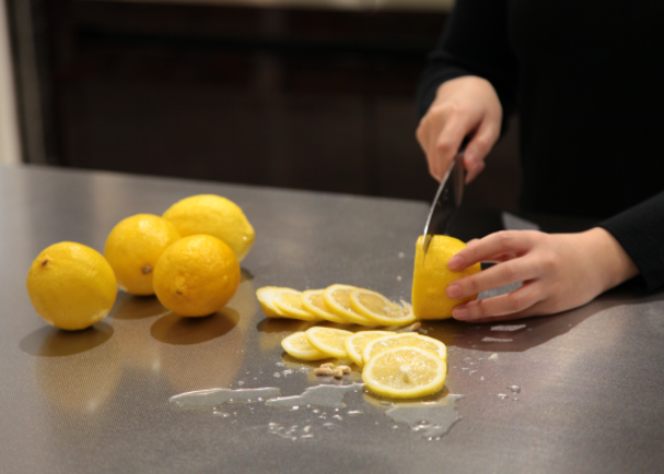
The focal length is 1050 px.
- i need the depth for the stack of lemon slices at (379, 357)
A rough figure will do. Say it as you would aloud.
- seventy-four centimetres
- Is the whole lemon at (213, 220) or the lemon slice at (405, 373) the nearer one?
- the lemon slice
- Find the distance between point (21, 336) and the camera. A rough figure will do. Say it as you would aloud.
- eighty-one centimetres
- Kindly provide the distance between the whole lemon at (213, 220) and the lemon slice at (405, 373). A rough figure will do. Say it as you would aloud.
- twenty-five centimetres
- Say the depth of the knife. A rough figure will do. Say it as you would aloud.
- ninety centimetres
